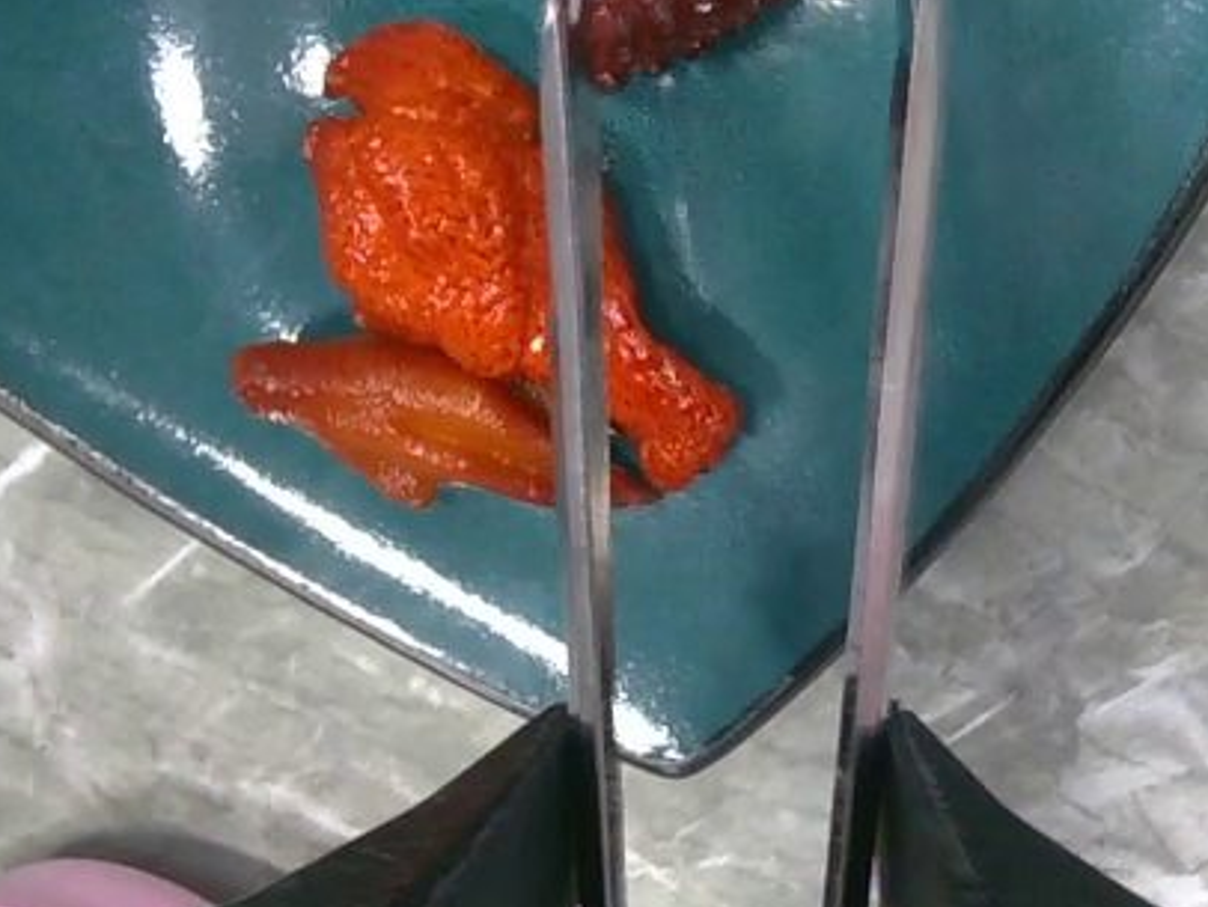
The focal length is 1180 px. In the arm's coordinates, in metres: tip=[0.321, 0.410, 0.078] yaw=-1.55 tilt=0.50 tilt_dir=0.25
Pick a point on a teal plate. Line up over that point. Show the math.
Teal plate: pixel (55, 81)
Where the gripper would land: (769, 607)
Error right in the image ≈ -0.103 m
Error up in the image ≈ 0.078 m
Image right, in the arm's axes = (cos(yaw), sin(yaw)) = (cos(-1.55), sin(-1.55)) = (0.021, -1.000)
Image up, in the arm's axes = (-sin(yaw), cos(yaw)) = (1.000, 0.021)
Move = error right · image right + error up · image up = -0.103 · (0.021, -1.000) + 0.078 · (1.000, 0.021) = (0.076, 0.105) m
New position = tip + move = (0.321, 0.410) + (0.076, 0.105) = (0.397, 0.515) m
Distance to move = √(0.076² + 0.105²) = 0.130 m
Lined up before the move (within 0.02 m)? 0.130 ≥ 0.02, so no
